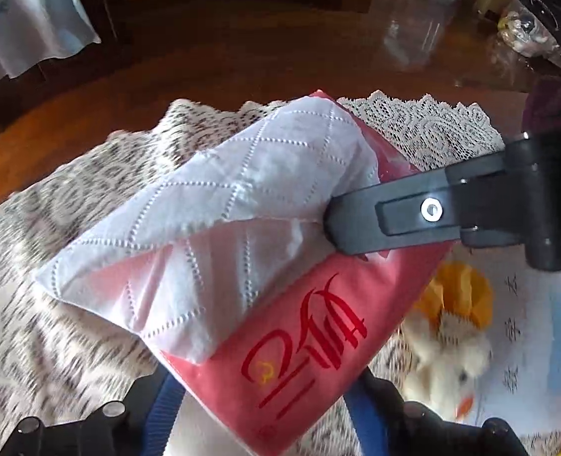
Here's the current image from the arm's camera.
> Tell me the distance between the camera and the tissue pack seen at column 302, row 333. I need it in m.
0.078
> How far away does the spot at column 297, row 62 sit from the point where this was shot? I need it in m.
1.009
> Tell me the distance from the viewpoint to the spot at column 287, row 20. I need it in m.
1.156
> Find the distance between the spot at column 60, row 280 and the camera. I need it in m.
0.063
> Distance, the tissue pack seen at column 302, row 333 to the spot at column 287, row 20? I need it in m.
1.457
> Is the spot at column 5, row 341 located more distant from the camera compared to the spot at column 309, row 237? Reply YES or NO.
YES
